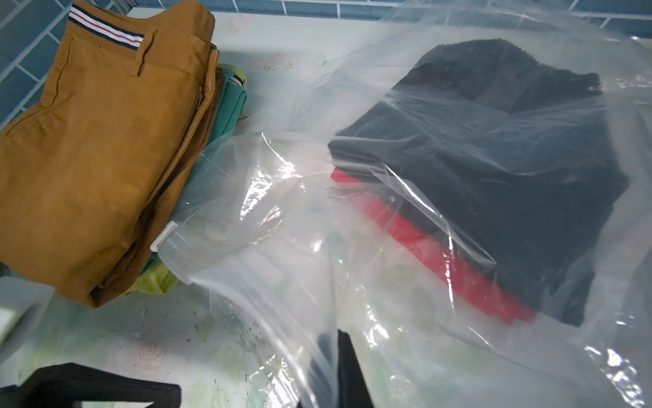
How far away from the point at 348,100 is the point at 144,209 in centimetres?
31.6

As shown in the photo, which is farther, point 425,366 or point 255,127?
point 255,127

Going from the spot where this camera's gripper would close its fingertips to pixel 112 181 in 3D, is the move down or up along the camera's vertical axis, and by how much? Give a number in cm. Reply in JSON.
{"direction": "up", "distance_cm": 7.8}

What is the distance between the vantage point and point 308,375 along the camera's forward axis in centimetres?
7.3

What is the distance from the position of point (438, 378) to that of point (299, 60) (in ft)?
1.639

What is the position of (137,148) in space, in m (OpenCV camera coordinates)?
(-0.188, -0.057, 0.225)

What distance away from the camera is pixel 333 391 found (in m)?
0.071

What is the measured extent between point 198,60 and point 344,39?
11.94 inches

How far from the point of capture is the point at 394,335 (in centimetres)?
25.5

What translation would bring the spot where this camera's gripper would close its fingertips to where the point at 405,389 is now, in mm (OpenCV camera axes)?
(79, 122, 143)

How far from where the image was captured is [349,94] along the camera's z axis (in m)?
0.386

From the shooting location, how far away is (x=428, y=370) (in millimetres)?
242

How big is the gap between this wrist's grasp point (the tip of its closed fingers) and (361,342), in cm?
18.6

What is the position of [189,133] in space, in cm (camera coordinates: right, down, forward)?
(-15.0, -7.8, 24.6)

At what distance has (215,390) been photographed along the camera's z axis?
0.835 ft

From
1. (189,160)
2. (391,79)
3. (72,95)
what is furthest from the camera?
(391,79)

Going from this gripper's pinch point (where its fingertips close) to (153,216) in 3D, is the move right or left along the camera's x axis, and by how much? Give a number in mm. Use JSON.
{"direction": "left", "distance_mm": 183}

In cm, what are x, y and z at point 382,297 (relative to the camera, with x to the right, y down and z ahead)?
(6.3, 9.5, 27.0)

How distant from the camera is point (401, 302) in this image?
26.5 centimetres

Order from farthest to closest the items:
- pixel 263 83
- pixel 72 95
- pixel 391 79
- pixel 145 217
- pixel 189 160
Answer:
1. pixel 263 83
2. pixel 391 79
3. pixel 72 95
4. pixel 189 160
5. pixel 145 217

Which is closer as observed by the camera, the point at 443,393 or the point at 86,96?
the point at 443,393

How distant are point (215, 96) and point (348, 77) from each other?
0.763ft

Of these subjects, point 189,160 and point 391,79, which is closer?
point 189,160

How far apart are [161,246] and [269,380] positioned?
0.584ft

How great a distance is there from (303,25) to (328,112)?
23.2 centimetres

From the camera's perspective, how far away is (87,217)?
0.212m

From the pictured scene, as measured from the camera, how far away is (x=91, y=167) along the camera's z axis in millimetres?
226
